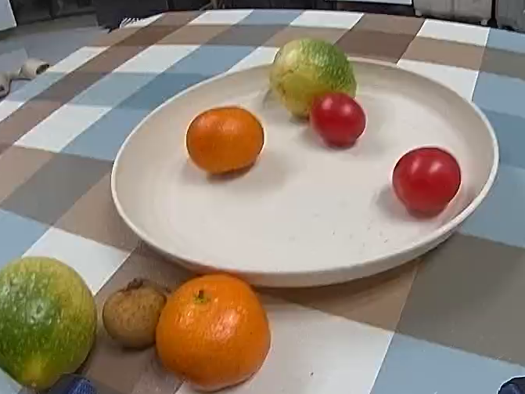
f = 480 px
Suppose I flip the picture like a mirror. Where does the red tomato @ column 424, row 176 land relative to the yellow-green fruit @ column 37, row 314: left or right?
left

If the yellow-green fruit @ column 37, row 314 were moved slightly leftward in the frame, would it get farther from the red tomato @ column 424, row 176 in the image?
yes

